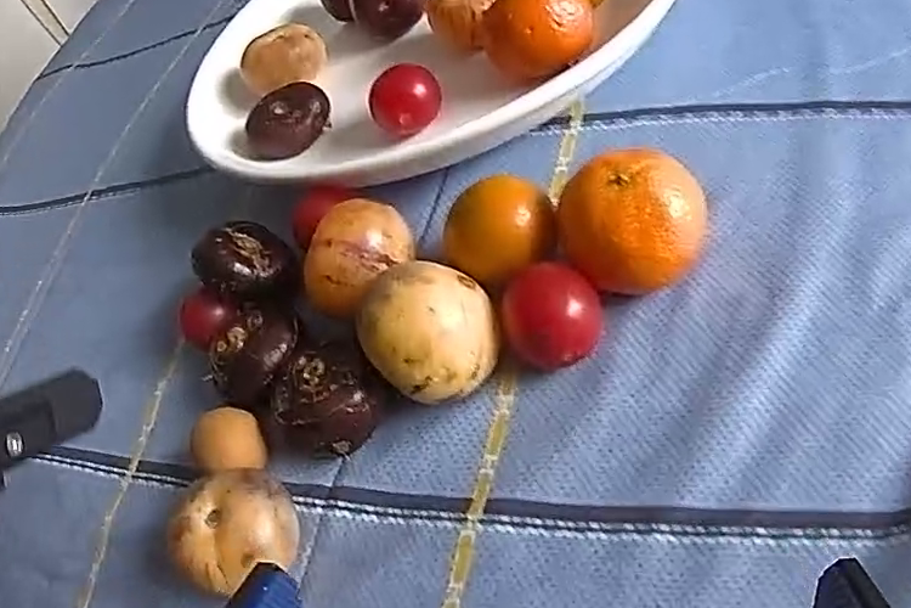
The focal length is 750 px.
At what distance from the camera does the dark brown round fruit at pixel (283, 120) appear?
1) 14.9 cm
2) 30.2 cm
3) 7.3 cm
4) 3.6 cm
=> 2
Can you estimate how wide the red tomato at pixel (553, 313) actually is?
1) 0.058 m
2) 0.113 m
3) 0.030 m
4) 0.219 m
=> 3
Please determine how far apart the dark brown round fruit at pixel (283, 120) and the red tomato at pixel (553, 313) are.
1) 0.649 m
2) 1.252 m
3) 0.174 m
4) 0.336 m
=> 3
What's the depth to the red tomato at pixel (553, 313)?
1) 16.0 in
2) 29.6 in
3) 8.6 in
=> 3
